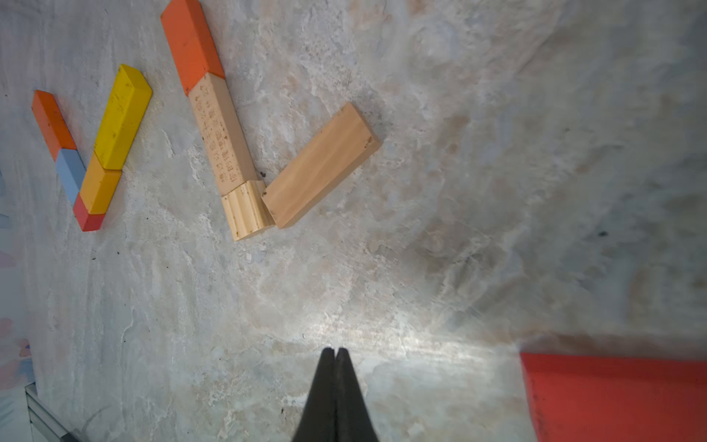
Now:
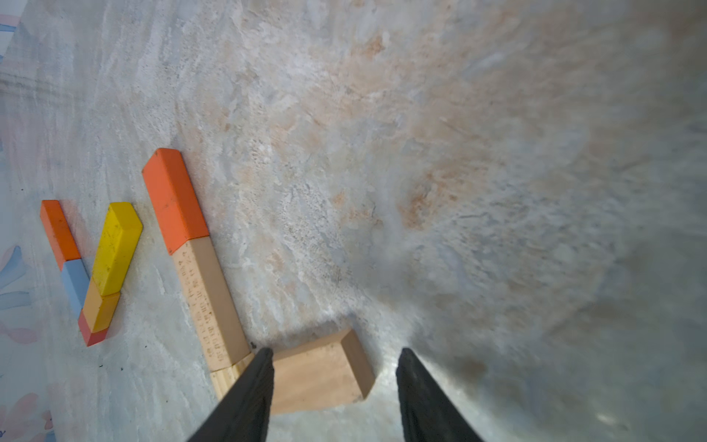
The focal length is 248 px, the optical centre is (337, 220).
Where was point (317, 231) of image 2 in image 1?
[332, 42]
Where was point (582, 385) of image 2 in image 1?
[540, 106]
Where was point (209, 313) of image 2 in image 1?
[224, 138]
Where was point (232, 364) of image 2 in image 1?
[245, 180]
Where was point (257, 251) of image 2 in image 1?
[273, 80]
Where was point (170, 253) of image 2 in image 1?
[186, 93]
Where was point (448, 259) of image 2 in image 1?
[444, 33]
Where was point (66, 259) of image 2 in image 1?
[62, 146]
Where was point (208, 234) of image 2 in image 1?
[224, 77]
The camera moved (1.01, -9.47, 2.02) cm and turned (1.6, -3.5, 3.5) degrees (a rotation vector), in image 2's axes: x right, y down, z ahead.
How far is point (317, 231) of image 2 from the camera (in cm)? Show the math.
Match in image 1: (332, 42)
Lens distortion: small, but non-square pixels can throw off triangulation
Estimated depth: about 12.2 cm
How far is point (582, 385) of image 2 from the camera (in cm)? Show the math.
Match in image 1: (540, 106)
Lens distortion: small, but non-square pixels can throw off triangulation
Estimated depth: about 7.8 cm
